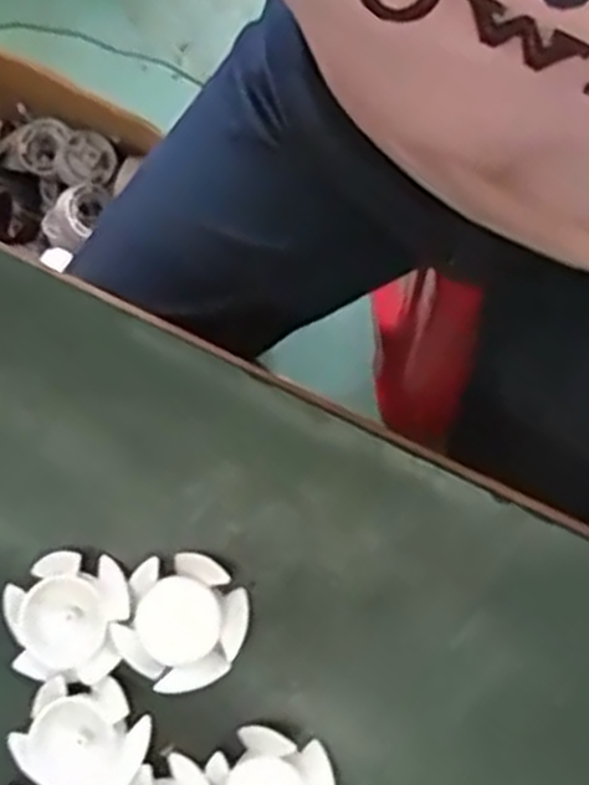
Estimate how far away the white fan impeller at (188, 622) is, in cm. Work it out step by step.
Edges: (179, 552), (179, 693)
True size ~ 4.5 cm
Apparent size = 693 - 552 = 141 px
Focal length ~ 970 px
Depth = focal length * true size / apparent size = 970 * 4.5 / 141 = 31.0 cm
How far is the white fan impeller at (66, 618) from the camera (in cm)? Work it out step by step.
Edges: (68, 549), (68, 681)
True size ~ 4.2 cm
Apparent size = 681 - 549 = 132 px
Depth = focal length * true size / apparent size = 970 * 4.2 / 132 = 30.9 cm
